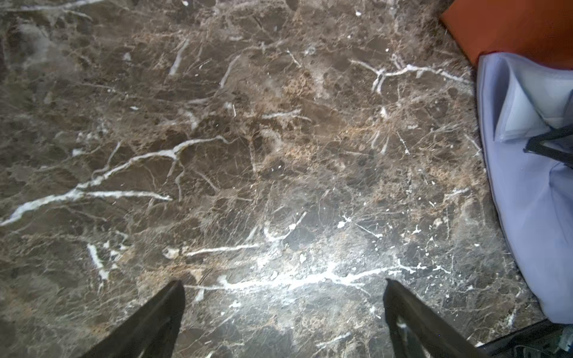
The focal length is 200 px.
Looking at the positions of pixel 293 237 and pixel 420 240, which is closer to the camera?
pixel 293 237

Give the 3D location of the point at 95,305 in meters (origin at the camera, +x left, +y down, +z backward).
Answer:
(0.197, 0.125, -0.209)

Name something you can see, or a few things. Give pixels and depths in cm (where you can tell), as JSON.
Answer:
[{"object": "lavender skirt", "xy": [527, 201]}, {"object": "orange skirt", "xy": [512, 30], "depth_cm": 25.1}]

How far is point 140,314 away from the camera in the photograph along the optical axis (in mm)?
73

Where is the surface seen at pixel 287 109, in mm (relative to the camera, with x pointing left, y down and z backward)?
(-5, -77, -241)

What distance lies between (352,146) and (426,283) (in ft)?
0.691

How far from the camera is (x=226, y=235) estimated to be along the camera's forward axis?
9.11 inches

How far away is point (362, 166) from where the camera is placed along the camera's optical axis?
260 mm

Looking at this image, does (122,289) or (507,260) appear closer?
(122,289)

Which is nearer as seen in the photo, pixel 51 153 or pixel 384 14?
pixel 51 153

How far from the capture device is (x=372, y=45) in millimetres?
260

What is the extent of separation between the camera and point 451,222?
0.935 feet

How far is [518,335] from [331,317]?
31.1 centimetres

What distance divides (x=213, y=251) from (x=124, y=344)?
17.4cm

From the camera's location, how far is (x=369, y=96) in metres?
0.260

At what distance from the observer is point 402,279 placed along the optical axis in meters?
0.273

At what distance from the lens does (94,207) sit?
208mm

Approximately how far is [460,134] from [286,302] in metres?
0.323
